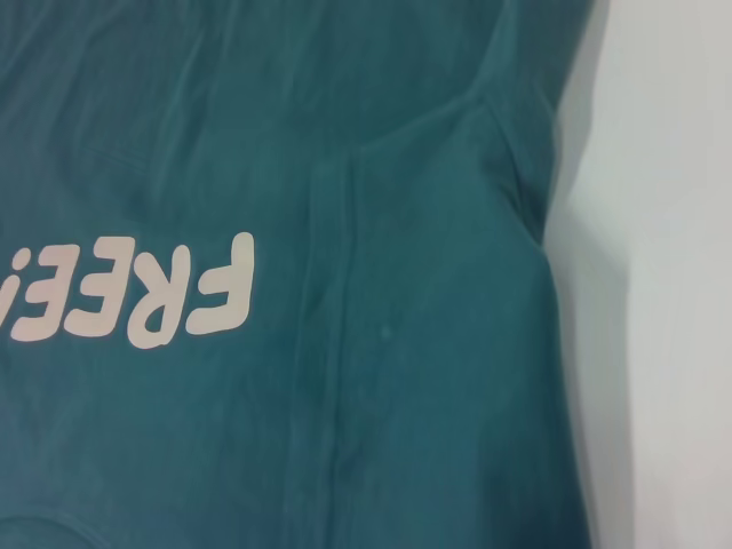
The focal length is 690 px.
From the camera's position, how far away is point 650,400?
227 mm

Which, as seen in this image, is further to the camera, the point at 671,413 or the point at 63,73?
the point at 63,73

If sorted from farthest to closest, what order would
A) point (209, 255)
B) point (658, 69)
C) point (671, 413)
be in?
point (209, 255)
point (658, 69)
point (671, 413)

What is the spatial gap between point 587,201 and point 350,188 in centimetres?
10.3

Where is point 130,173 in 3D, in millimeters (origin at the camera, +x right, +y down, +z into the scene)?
(-133, -57, 382)

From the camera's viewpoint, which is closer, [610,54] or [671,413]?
[671,413]

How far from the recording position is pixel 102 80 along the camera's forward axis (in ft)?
1.397

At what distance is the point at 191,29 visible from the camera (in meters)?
0.406

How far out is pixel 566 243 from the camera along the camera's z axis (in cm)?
25.9

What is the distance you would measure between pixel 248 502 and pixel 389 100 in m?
0.184

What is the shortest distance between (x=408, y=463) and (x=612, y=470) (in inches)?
2.68

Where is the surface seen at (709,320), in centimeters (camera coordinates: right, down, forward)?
(11.0, 1.4, 22.8)

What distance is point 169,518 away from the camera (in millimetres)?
287

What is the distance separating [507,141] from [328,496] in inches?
6.06

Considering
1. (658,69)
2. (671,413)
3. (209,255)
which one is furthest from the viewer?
(209,255)

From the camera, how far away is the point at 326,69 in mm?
345

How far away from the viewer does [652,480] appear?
219mm

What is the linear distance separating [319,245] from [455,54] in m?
0.105

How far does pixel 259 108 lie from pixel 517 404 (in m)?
0.208

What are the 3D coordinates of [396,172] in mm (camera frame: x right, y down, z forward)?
(10, -45, 300)

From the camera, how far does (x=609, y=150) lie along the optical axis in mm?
265

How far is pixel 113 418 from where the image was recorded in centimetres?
32.2

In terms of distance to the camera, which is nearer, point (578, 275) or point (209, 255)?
point (578, 275)
